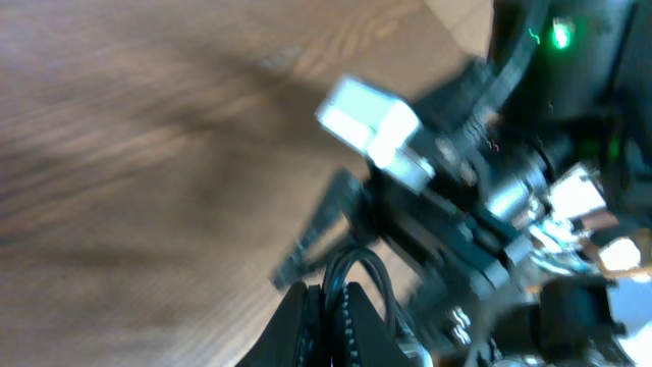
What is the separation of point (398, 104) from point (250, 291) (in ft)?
0.839

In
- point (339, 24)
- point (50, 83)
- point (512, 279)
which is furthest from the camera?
point (339, 24)

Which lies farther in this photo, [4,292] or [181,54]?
[181,54]

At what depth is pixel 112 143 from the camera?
0.299m

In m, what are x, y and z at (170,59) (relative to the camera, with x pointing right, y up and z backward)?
(-0.175, 0.137, -0.364)

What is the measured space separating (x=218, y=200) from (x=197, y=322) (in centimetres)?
11.4

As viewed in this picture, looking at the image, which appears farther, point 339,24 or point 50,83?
point 339,24

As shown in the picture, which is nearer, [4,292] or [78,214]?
[4,292]

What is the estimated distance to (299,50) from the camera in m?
0.484

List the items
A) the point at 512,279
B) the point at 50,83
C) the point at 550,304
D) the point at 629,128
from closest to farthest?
1. the point at 512,279
2. the point at 629,128
3. the point at 50,83
4. the point at 550,304

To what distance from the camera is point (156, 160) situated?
31.4cm

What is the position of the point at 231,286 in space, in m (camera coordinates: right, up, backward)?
(-0.090, -0.096, -0.307)

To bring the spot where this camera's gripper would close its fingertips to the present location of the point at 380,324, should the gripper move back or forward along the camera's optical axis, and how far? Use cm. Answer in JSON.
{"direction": "back", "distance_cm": 2.6}

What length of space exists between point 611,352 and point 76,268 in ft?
1.528

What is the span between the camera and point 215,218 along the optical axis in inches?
12.75

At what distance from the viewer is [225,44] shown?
1.361 ft

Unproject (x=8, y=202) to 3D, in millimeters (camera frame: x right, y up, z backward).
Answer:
(-239, -14, -245)

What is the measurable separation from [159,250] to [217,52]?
0.812 feet

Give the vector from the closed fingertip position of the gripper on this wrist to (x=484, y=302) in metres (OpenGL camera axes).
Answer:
(0.064, -0.014, -0.038)

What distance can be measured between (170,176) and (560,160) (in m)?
0.311

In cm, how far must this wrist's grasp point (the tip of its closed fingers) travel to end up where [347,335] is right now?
2.5

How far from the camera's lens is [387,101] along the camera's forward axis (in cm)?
12.1

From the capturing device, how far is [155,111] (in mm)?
332

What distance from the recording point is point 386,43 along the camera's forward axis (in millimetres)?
627

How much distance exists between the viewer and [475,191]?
0.161 m

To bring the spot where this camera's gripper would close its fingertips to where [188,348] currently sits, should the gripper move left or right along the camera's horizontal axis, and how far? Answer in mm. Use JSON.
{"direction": "left", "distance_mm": 114}

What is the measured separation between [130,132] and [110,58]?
84 mm
